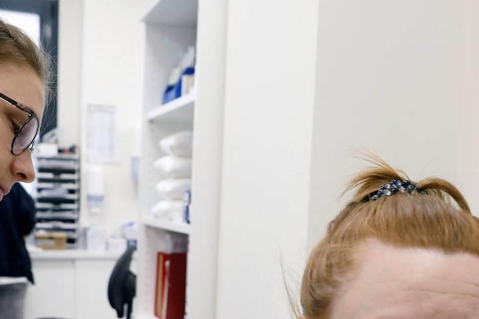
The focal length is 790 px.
So how far away from us is the hair tie at column 393, row 190 in this picture? No need to be exact. Say it as you would aloud.
seventy-eight centimetres
Pick the farther one: the nurse's glasses or the surface at column 218, row 21.
the surface at column 218, row 21
How far is the surface at column 342, row 78 from where the picture was taken? No need to be exact. Say it as you would aloud.
ninety-nine centimetres
In this picture, how far from the camera is the surface at column 425, row 77? No need to be exact. Say it as you would aloud.
one hundred three centimetres
What is the distance between the camera and the surface at column 339, row 151? No need to be exact. Say it as you would aloud.
one hundred centimetres
